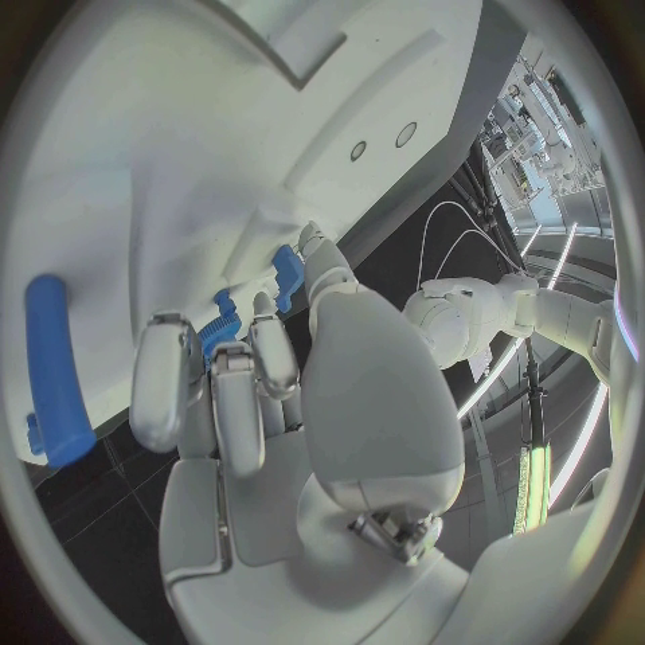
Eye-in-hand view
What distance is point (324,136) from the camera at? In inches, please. Roughly 2.8 in.
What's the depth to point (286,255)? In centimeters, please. I'd say 12.8 cm.
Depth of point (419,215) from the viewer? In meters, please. About 0.525 m from the camera.
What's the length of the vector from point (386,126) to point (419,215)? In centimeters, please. It's about 58.5 cm.
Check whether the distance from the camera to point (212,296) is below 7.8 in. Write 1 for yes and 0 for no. 1
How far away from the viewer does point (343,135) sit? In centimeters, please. 7.0 cm, roughly.
